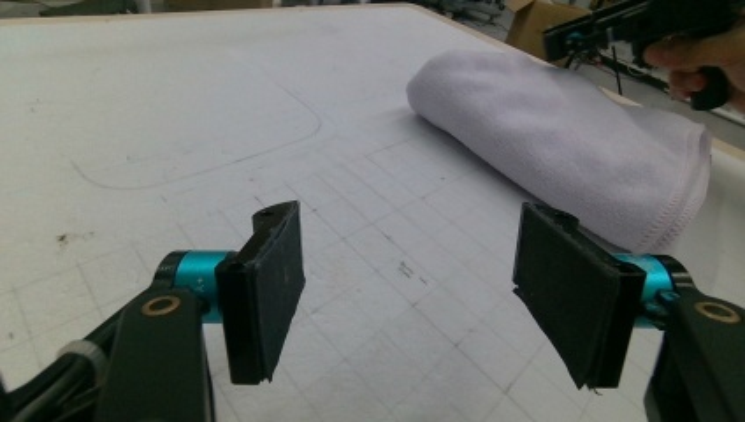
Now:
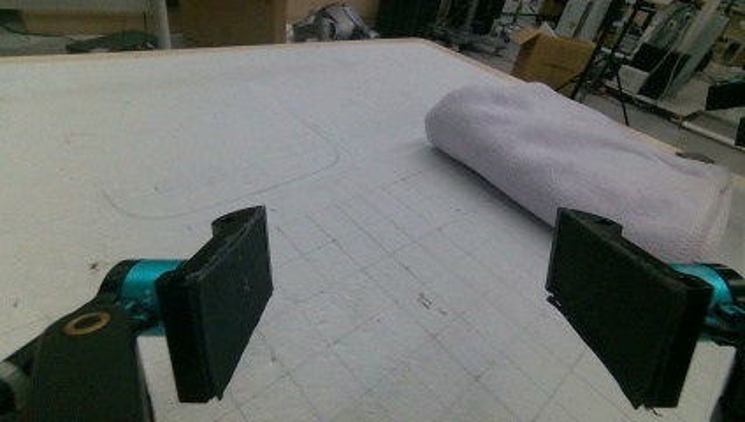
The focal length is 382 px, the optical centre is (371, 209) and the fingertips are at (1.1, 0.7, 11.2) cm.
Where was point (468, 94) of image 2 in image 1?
[449, 60]
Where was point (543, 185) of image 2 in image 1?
[525, 156]
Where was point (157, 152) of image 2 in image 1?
[129, 120]
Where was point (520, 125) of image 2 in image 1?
[503, 92]
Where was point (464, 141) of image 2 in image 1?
[446, 111]
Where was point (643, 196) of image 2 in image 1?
[625, 162]
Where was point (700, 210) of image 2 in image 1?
[680, 174]
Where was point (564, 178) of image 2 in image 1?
[546, 147]
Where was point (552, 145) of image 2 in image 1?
[537, 112]
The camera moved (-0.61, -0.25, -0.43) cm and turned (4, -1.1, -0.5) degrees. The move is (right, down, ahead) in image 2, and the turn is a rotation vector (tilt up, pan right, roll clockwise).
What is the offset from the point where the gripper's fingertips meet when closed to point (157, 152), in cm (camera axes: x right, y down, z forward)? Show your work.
Same point in image 1: (129, 120)
Lens distortion: small
Corrected for the turn = (129, 120) rotated by (-4, 1.1, 0.5) degrees = (143, 147)
Disparity in x = 143 − 157 = -14 px
Pixels from centre = 143 − 371 = -228 px
Depth = (focal length × move right − pixels from centre × move ahead) ÷ disparity = (382 × (-0.61) − (-228) × (-0.43)) ÷ (-14) = (-233.02 − 98.04) ÷ (-14) = -331.06 ÷ (-14) = 23.6 cm
Right of the camera = (x − centre x) × depth ÷ focal length = (157 − 371) × 23.6 ÷ 382 = -13.2 cm
Down from the camera = (y − centre y) × depth ÷ focal length = (152 − 209) × 23.6 ÷ 382 = -3.5 cm
From the fingertips = (right, down, depth) − fingertips = (-13.2, -3.5, 23.6) − (1.1, 0.7, 11.2) = (-14.3, -4.2, 12.4) cm
Between the fingers? no
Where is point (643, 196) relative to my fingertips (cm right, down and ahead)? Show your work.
Same point in image 1: (625, 162)
Lens distortion: small
Corrected for the turn = (625, 162) rotated by (-4, 1.1, 0.5) degrees = (634, 191)
Disparity in x = 634 − 643 = -9 px, too small to triangulate
Estimated depth ≈ 22.0 cm
Right of the camera ≈ 15.9 cm
Down from the camera ≈ -0.8 cm
From the fingertips = (right, down, depth) − fingertips = (15.9, -0.8, 22.0) − (1.1, 0.7, 11.2) = (14.8, -1.5, 10.8) cm
Between the fingers? no
